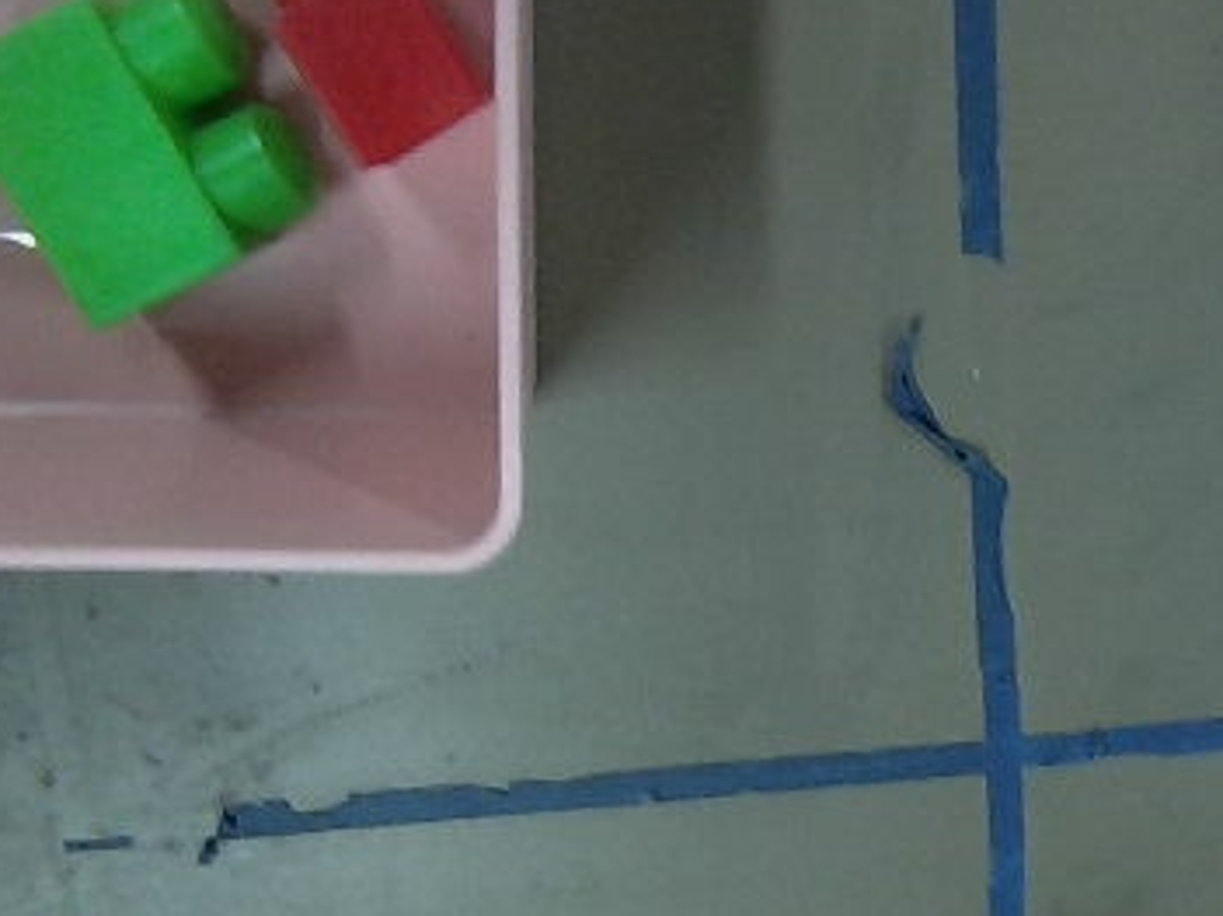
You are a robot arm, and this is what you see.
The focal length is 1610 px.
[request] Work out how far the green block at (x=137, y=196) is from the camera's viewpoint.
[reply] The depth is 349 mm.
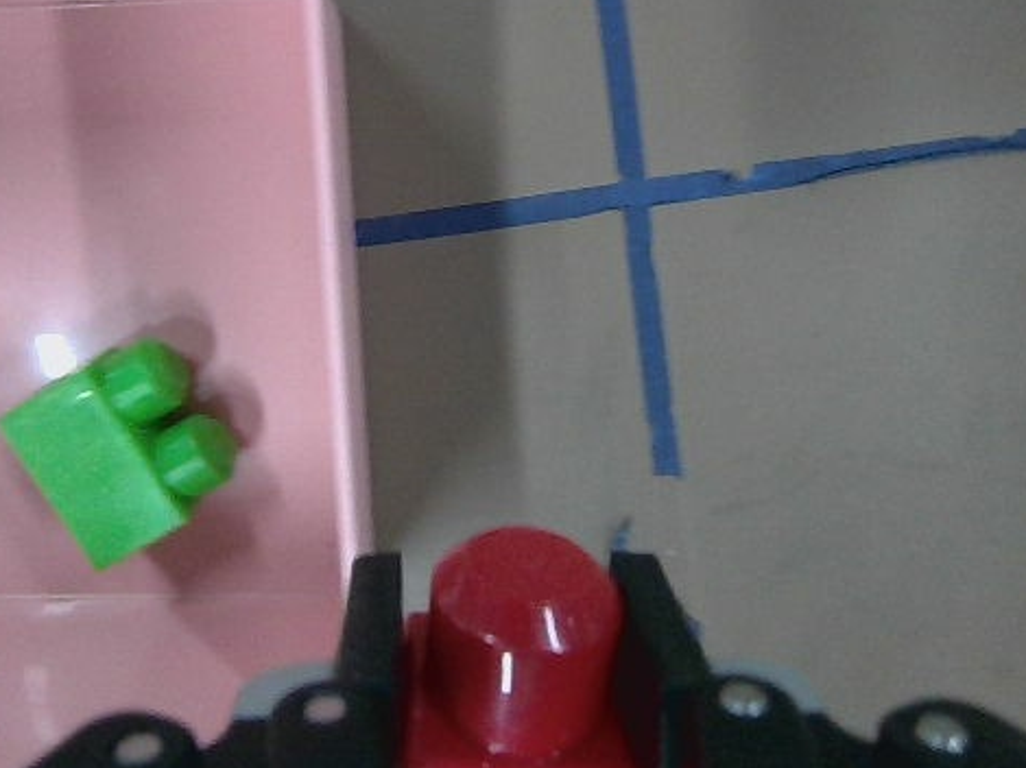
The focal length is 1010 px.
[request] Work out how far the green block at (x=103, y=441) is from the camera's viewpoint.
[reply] The depth is 317 mm.
